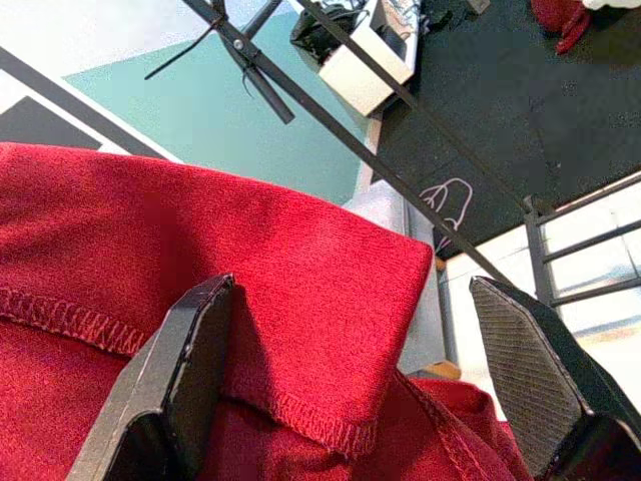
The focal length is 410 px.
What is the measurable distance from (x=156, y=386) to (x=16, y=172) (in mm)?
72

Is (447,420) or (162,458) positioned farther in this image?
(447,420)

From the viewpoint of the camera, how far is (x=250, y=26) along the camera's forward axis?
667 mm

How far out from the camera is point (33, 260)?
9.6 cm

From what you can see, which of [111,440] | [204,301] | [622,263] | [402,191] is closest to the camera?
[111,440]

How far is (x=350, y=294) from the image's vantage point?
108 millimetres

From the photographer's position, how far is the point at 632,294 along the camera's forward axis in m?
0.807

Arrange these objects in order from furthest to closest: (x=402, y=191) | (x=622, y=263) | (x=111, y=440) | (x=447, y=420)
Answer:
(x=622, y=263) → (x=402, y=191) → (x=447, y=420) → (x=111, y=440)

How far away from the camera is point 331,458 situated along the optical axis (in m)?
0.087

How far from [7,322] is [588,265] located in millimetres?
1037

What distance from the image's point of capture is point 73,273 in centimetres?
9.8

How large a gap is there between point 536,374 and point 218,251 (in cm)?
8.6

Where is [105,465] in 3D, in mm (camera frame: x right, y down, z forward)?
(-33, 36, 62)

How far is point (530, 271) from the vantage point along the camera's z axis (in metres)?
0.948

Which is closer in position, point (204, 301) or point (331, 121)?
point (204, 301)

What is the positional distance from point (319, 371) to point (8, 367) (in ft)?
0.223

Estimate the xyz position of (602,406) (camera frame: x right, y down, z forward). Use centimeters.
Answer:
(4.5, 2.8, 6.4)

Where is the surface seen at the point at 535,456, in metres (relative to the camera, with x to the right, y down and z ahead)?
(0.042, 0.044, 0.078)

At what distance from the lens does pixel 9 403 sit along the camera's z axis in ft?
0.265

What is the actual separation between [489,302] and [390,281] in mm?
25

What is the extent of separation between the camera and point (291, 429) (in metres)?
0.089

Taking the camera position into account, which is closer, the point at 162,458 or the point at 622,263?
the point at 162,458
